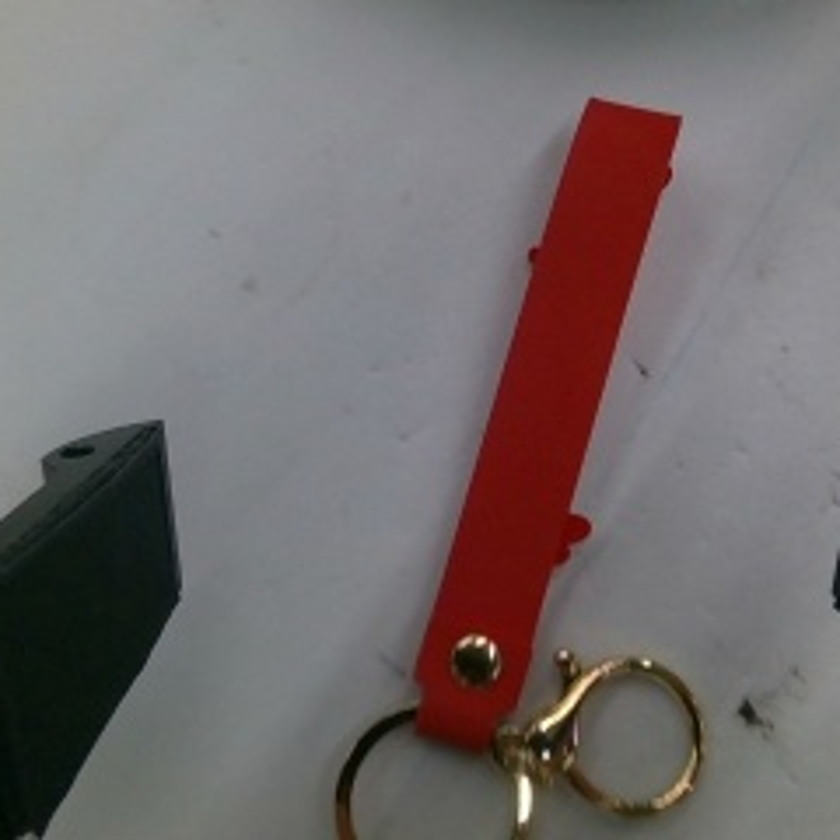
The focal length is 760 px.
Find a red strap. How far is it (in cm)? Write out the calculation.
Position in the image: (516, 533)
Opposite edges: (459, 745), (640, 108)
Span in pixels = √((640 − 459)² + (745 − 108)²) = 662 px
True span ≈ 10.6 cm
Distance from the camera = focal length × true span / span in pixels = 760 × 10.6 / 662 = 12.2 cm
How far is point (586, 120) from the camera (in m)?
0.126
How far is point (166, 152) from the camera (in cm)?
14.4
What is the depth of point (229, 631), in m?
0.125
